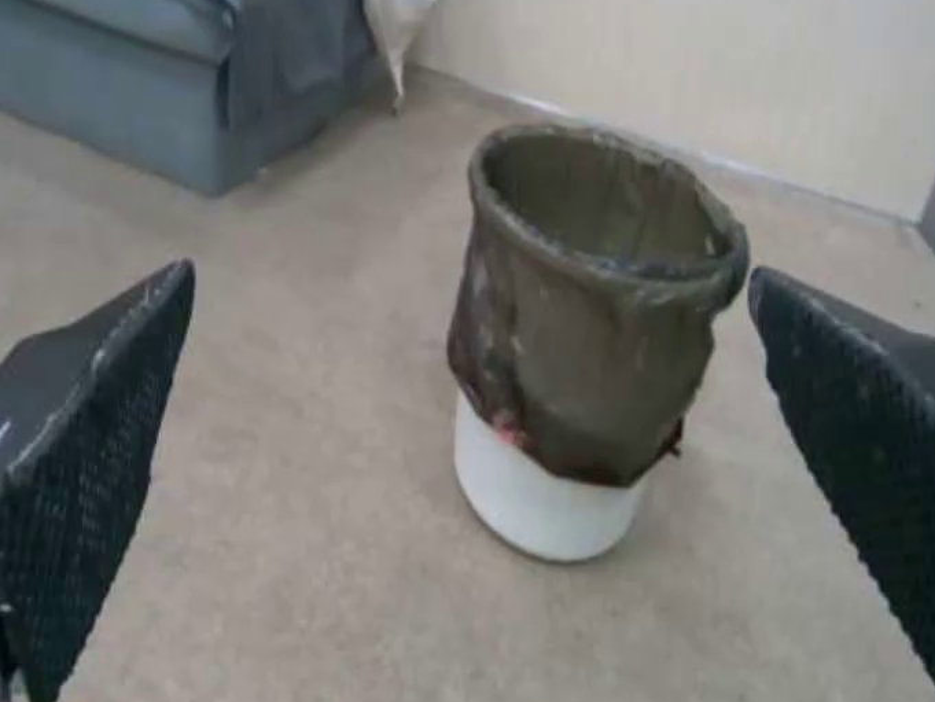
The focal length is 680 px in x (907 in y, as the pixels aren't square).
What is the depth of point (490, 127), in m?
1.395
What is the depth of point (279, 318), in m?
0.820
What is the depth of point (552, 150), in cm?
67.0
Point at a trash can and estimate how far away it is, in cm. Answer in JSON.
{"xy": [603, 263], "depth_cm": 49.1}
